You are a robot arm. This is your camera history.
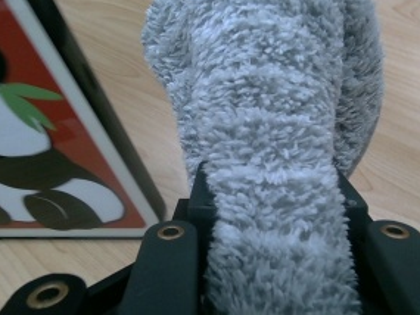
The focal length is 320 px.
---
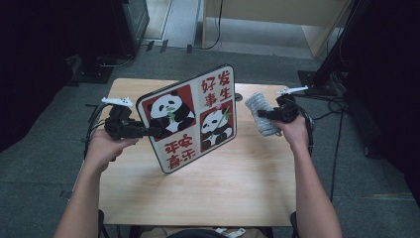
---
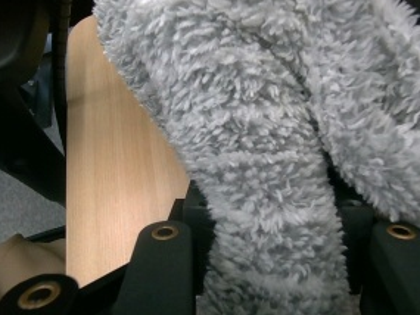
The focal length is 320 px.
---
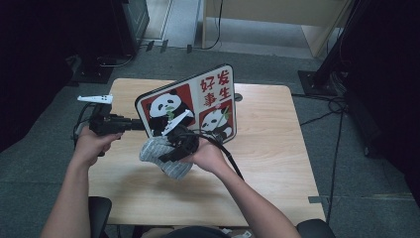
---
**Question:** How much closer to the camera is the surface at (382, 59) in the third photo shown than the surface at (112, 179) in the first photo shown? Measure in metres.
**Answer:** 0.114m.

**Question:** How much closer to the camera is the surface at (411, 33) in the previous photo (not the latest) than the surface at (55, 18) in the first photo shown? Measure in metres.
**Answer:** 0.057m.

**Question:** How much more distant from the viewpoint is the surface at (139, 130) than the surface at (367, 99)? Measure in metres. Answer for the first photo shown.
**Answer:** Roughly 0.192m.

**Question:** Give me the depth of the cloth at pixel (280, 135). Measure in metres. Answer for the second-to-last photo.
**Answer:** Roughly 0.073m.

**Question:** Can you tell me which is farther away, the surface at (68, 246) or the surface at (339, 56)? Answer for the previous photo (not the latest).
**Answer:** The surface at (68, 246).

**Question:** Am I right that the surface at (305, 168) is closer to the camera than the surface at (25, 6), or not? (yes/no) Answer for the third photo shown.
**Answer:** Yes.

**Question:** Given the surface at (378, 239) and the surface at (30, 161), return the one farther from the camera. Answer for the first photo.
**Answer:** The surface at (30, 161).

